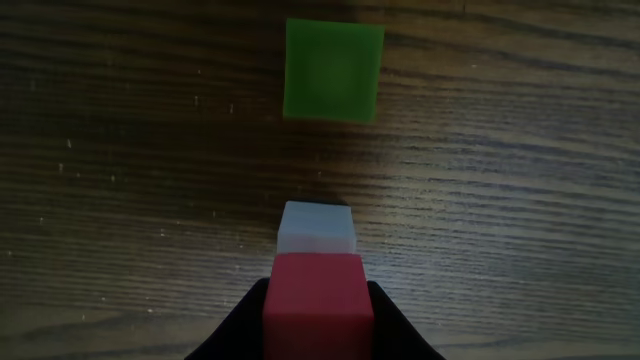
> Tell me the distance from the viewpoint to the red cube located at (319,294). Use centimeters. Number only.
8.1
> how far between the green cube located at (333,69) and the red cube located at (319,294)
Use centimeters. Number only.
5.9
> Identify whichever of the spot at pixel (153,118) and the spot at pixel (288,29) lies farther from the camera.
spot at pixel (153,118)
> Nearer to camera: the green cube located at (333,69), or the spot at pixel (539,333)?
green cube located at (333,69)
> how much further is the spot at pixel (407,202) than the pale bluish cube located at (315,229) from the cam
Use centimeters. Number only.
2.1
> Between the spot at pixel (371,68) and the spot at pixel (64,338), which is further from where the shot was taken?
spot at pixel (64,338)
